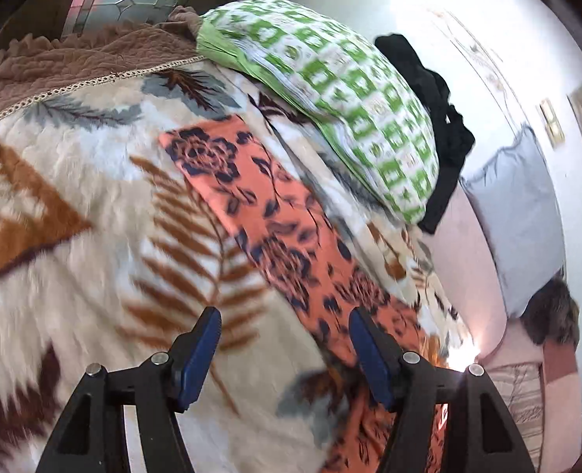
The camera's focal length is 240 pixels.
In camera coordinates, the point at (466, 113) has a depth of 547 mm.
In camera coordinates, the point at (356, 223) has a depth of 320 mm.
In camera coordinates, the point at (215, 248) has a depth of 178 mm.
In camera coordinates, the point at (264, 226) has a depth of 218 mm.
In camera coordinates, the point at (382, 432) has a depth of 174 mm.
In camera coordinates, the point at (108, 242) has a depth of 121 mm.
